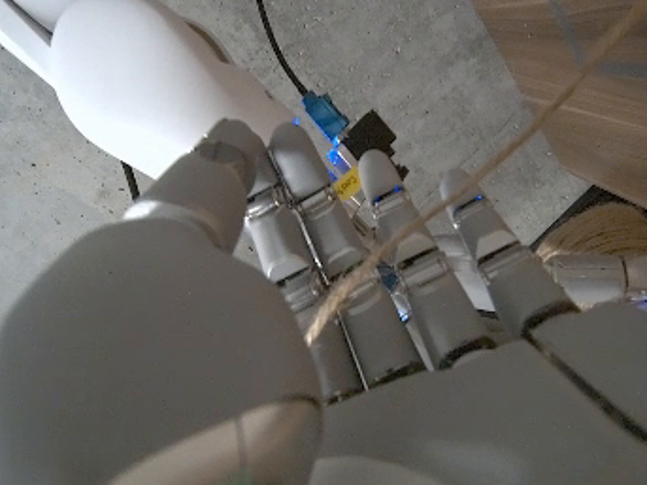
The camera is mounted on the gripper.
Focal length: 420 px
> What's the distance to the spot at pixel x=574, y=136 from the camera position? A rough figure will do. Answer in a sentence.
Judging by eye, the spot at pixel x=574, y=136 is 69 centimetres from the camera.
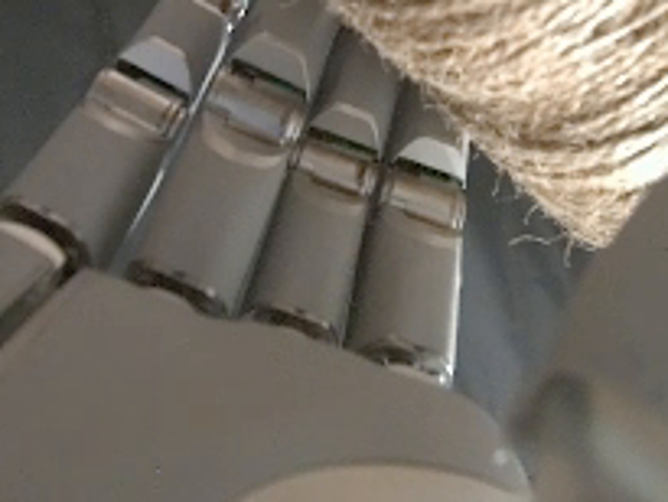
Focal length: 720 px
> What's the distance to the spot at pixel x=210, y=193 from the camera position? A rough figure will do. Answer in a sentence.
Judging by eye, the spot at pixel x=210, y=193 is 11 centimetres from the camera.
